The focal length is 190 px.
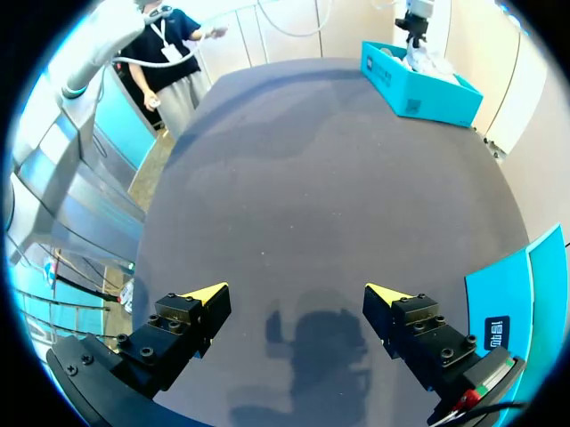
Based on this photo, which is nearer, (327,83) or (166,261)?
(166,261)

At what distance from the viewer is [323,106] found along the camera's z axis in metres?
0.428

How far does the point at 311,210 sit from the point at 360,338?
208mm

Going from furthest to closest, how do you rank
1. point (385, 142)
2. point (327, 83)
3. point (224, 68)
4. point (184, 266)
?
point (224, 68) > point (327, 83) > point (385, 142) > point (184, 266)

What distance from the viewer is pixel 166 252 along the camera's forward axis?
297mm

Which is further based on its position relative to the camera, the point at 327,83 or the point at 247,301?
the point at 327,83

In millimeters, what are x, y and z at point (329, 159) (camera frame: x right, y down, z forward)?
(60, -113, 340)

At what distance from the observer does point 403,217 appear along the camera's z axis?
0.895 feet

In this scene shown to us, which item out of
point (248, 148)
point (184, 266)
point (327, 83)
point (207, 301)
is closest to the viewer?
point (207, 301)

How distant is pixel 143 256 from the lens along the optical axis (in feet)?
0.983

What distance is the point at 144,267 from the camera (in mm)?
288

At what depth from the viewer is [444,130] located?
35.8cm

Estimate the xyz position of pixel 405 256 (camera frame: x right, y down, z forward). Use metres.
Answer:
(0.163, 0.057, 0.245)

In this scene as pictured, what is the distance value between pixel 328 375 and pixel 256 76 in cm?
94.1

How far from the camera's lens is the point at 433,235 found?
25.1cm

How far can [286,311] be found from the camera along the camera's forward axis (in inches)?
9.28

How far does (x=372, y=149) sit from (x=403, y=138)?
10.1 centimetres

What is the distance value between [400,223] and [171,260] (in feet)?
1.341

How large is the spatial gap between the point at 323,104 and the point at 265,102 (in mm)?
172

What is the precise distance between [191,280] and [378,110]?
57.3cm

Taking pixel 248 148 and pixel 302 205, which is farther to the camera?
pixel 248 148

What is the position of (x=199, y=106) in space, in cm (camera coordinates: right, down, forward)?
(-37.8, -43.4, 55.2)

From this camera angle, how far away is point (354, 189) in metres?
0.306
